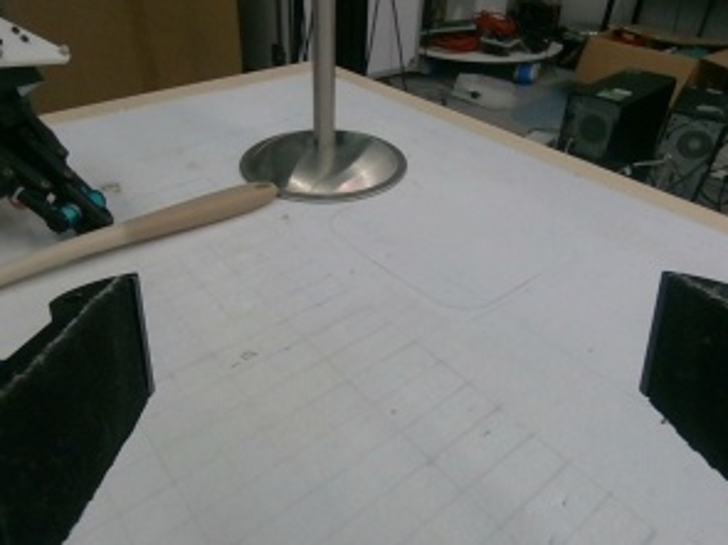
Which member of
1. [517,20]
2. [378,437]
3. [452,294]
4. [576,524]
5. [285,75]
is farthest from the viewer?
[517,20]

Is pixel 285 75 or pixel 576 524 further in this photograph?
pixel 285 75

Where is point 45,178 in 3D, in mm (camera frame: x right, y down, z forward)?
(-218, -64, 354)

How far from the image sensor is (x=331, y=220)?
0.403 meters

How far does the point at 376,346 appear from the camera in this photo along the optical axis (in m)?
0.295

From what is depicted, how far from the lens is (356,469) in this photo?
23.1 cm

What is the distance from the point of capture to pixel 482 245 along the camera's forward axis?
38.2 cm

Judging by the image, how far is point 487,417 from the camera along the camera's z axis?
0.843ft

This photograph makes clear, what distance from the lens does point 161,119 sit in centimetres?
56.9

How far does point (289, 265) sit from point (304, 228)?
4.7cm

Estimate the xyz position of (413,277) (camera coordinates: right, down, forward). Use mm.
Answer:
(31, 3, 347)

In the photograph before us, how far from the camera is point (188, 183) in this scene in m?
0.446

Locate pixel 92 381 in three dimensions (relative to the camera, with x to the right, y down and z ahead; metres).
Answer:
(-0.037, 0.015, 0.072)

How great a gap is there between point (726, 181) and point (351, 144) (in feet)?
6.068

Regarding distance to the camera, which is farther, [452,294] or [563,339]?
[452,294]

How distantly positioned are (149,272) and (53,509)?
0.299m

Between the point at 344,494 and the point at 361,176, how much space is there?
0.288 m

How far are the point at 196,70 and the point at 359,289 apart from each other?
1939 mm

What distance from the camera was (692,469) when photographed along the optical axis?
9.41 inches

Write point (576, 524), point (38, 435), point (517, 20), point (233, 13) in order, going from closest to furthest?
point (38, 435)
point (576, 524)
point (233, 13)
point (517, 20)

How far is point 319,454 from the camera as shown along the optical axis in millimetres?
236

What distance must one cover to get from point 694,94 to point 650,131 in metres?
0.155

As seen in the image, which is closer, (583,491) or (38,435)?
(38,435)
